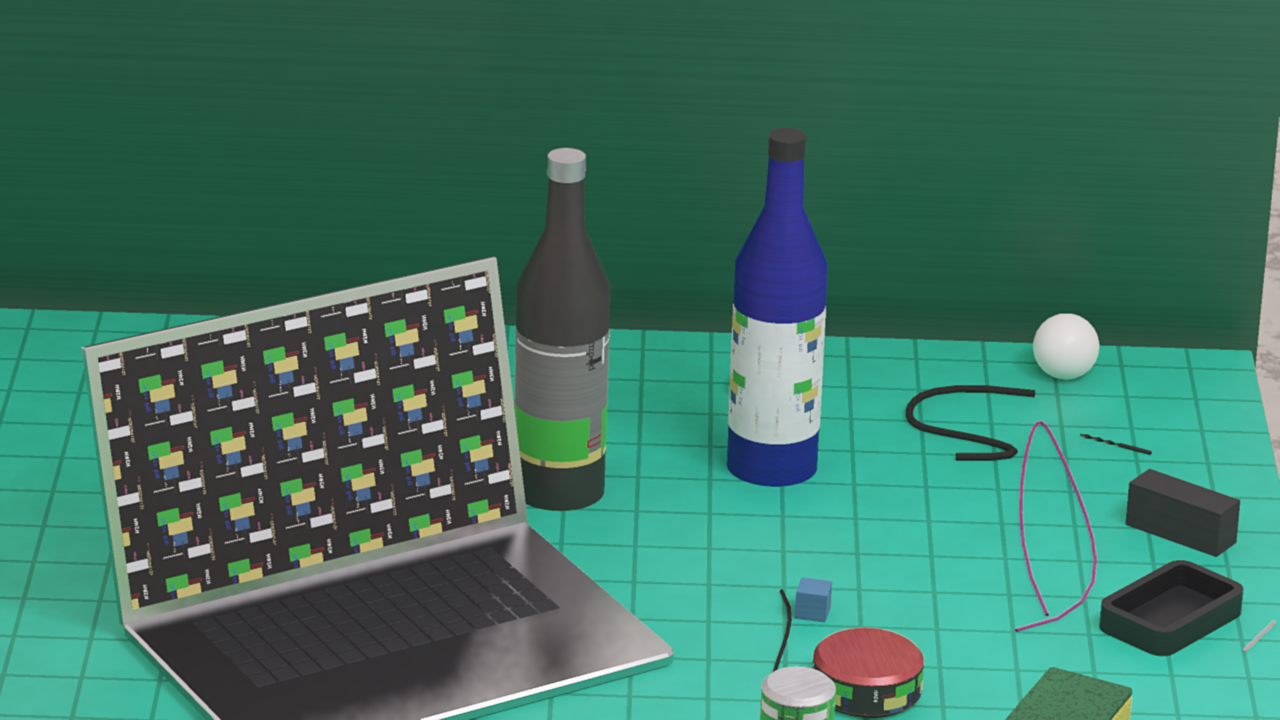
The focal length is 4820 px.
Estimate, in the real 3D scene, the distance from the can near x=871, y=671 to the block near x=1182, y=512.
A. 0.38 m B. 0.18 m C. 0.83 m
A.
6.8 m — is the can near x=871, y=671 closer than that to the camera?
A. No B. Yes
B.
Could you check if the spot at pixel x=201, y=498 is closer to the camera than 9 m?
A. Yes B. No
A.
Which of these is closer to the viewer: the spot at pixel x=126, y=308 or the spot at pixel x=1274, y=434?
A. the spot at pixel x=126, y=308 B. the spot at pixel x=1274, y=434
A.
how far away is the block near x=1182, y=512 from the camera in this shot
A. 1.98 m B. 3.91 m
B.
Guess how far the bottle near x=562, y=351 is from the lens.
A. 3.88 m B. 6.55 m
A.
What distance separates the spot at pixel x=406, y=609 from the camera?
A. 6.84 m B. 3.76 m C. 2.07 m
B.
